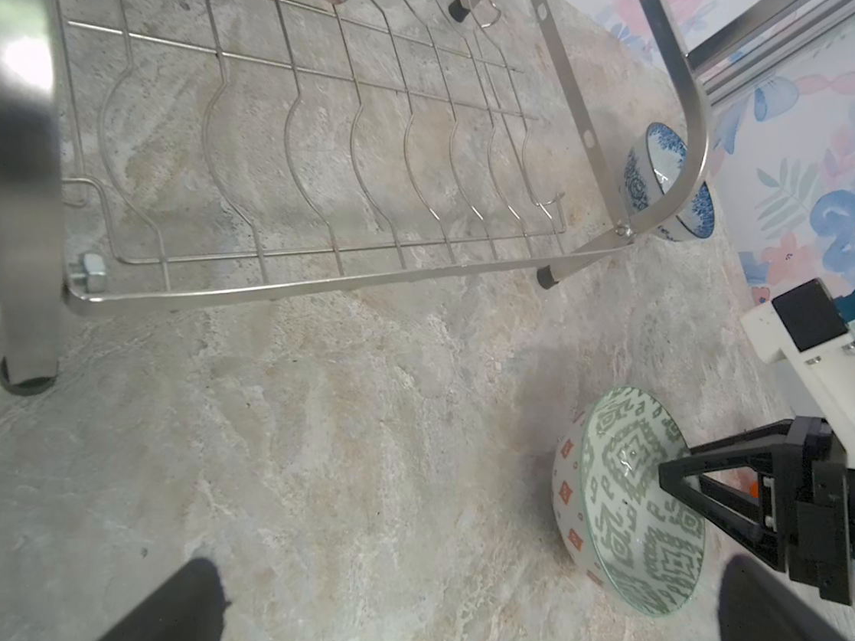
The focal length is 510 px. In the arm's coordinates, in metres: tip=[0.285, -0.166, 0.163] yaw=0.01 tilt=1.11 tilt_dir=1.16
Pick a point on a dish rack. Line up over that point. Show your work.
Dish rack: pixel (4, 152)
Spot straight below the gripper: (214, 590)
Offset right in the picture ≈ -0.086 m
Offset up in the picture ≈ 0.065 m
Picture right, in the arm's axes = (cos(yaw), sin(yaw)) = (cos(0.01), sin(0.01)) = (1.000, 0.010)
Picture up, in the arm's axes = (-sin(yaw), cos(yaw)) = (-0.010, 1.000)
Move = offset right · picture right + offset up · picture up = -0.086 · (1.000, 0.010) + 0.065 · (-0.010, 1.000) = (-0.087, 0.064) m
Goal = tip + move = (0.285, -0.166) + (-0.087, 0.064) = (0.198, -0.102) m
Distance to move = √((-0.087)² + 0.064²) = 0.108 m
Lined up to begin with (within 0.02 m)? 0.108 ≥ 0.02, so no
